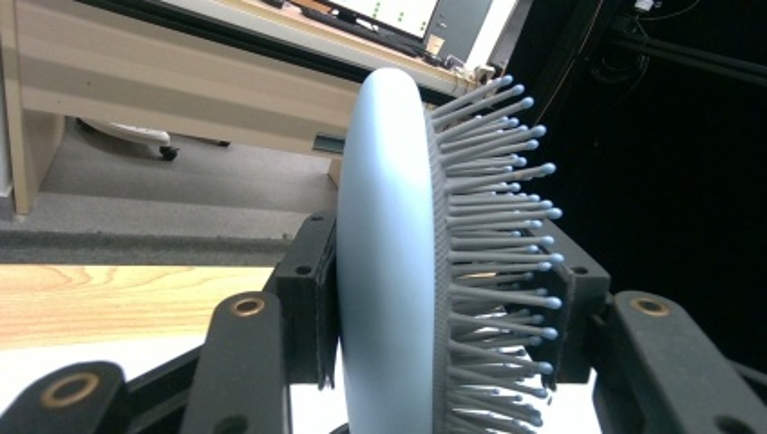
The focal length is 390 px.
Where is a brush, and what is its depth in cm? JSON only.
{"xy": [413, 339], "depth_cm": 7.0}
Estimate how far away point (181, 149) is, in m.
1.753
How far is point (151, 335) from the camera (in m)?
0.271
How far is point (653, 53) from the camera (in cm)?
106.9
